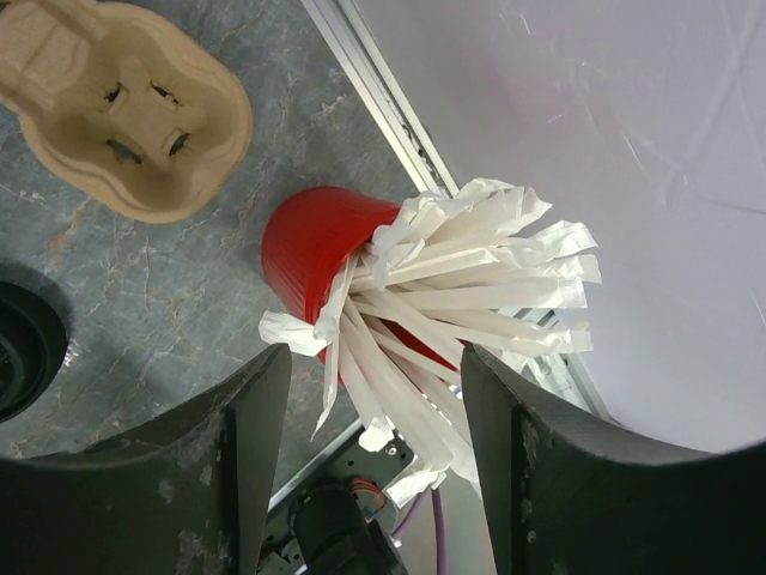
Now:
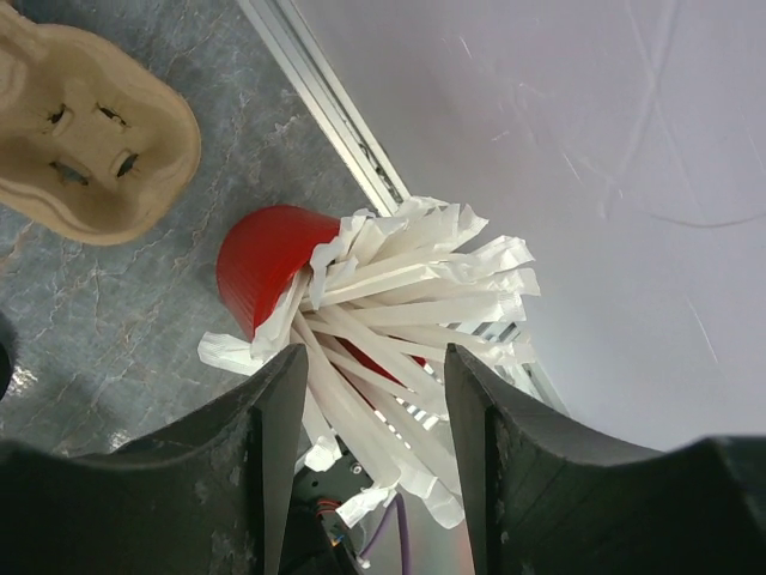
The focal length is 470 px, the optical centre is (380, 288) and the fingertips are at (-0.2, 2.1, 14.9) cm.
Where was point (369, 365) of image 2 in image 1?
[417, 349]
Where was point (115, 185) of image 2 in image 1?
[167, 163]
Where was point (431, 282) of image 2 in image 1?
[489, 266]
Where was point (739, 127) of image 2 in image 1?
out of view
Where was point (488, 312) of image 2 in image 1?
[546, 298]
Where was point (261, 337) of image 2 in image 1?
[325, 317]
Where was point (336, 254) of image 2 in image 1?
[404, 235]
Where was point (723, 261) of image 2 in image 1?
out of view
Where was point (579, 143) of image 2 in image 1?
[644, 125]
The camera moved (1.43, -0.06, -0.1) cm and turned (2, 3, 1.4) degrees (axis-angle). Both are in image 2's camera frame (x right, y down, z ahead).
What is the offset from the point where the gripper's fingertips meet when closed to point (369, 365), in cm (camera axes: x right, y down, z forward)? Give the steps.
In image 1: (417, 349)
Lens distortion: small
With the camera's turn undone = (417, 349) rotated by (-2, -3, -1.4) degrees = (394, 365)
Parallax in x = 394 - 369 = 25 px
Pixels from centre = 394 - 380 = 14 px
Depth = (focal length · move right - pixels from centre · move ahead) / parallax = (470 · 1.43 - 14 · (-0.1)) / 25 = (672.1 - (-1.4)) / 25 = 673.5 / 25 = 26.9 cm
Right of the camera = (x - centre x) · depth / focal length = (369 - 380) · 26.9 / 470 = -0.6 cm
Down from the camera = (y - centre y) · depth / focal length = (365 - 288) · 26.9 / 470 = 4.4 cm
Offset = (right, down, depth) - fingertips = (-0.6, 4.4, 26.9) - (-0.2, 2.1, 14.9) = (-0.4, 2.3, 12.0) cm
Between the fingers? no
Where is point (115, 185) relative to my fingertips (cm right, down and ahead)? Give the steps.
In image 1: (167, 163)
Lens distortion: small
With the camera's turn undone = (167, 163) rotated by (-2, -3, -1.4) degrees = (136, 183)
Parallax in x = 136 - 115 = 21 px
Pixels from centre = 136 - 380 = -244 px
Depth = (focal length · move right - pixels from centre · move ahead) / parallax = (470 · 1.43 - (-244) · (-0.1)) / 21 = (672.1 - 24.4) / 21 = 647.7 / 21 = 30.8 cm
Right of the camera ≈ -17.6 cm
Down from the camera ≈ -6.9 cm
Offset = (right, down, depth) - fingertips = (-17.6, -6.9, 30.8) - (-0.2, 2.1, 14.9) = (-17.4, -9.0, 15.9) cm
Between the fingers? no
